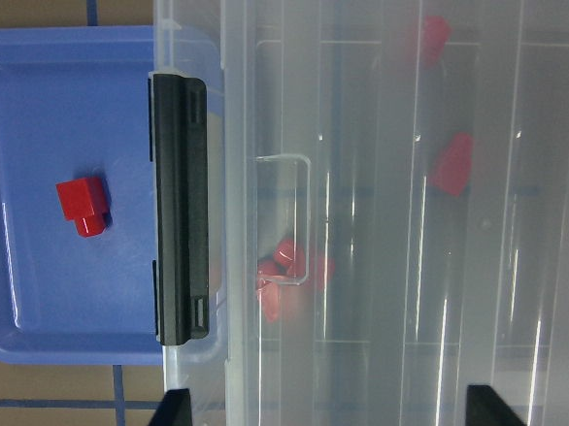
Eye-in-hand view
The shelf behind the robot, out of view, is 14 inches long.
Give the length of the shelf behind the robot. The shelf behind the robot is 14 inches long.
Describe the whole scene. A clear, ribbed plastic container with a black latch-like bar fills much of the view, and several red pieces show through it. To its left is a blue tray with a red block on it. Both are on a tan surface with blue lines, and dark gripper tips show at the bottom edge.
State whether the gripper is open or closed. It is open.
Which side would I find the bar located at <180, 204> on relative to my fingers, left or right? left
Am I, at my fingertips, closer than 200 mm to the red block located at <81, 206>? no
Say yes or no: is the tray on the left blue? Yes, the tray on the left is blue.
